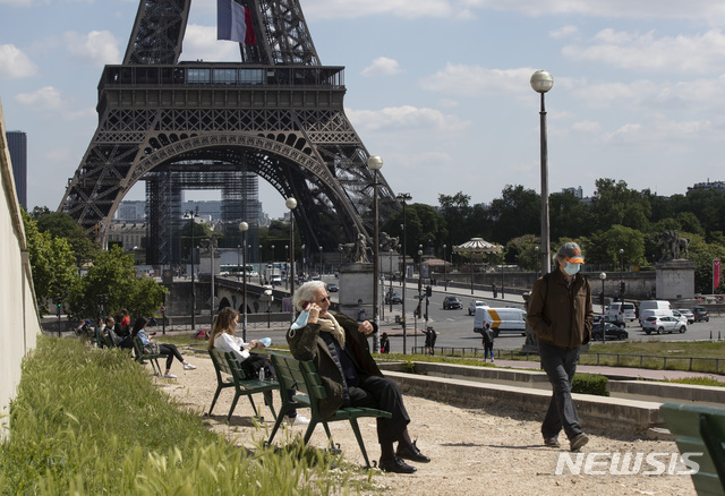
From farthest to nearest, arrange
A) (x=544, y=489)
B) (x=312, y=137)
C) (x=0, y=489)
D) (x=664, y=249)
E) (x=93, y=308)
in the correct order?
1. (x=312, y=137)
2. (x=664, y=249)
3. (x=93, y=308)
4. (x=544, y=489)
5. (x=0, y=489)

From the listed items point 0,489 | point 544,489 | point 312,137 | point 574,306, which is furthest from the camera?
point 312,137

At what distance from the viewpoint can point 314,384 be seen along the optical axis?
22.7 ft

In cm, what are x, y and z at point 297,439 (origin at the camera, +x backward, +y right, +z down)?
(-592, -40, 117)

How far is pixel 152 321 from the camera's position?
2064 inches

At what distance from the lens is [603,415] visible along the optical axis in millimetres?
8711

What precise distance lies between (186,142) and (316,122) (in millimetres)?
9896

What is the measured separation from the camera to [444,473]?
266 inches

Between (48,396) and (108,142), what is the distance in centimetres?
6599

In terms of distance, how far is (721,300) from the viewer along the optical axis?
67438mm

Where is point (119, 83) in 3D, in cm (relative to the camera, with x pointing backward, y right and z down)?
(-7256, -1811, -1228)

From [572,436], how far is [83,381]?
414cm

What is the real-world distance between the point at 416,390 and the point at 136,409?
18.4ft

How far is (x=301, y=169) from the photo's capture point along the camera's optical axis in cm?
7388

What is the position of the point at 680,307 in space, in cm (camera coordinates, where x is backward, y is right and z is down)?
(-5778, 1885, 353)

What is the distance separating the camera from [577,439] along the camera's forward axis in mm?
7547

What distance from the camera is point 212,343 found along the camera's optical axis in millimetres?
9992

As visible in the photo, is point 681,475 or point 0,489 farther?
point 681,475

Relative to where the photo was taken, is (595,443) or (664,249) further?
(664,249)

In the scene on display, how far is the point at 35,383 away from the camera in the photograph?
7.95 metres

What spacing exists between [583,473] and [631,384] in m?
5.65

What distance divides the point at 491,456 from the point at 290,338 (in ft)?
5.91

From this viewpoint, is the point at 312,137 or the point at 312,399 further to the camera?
the point at 312,137
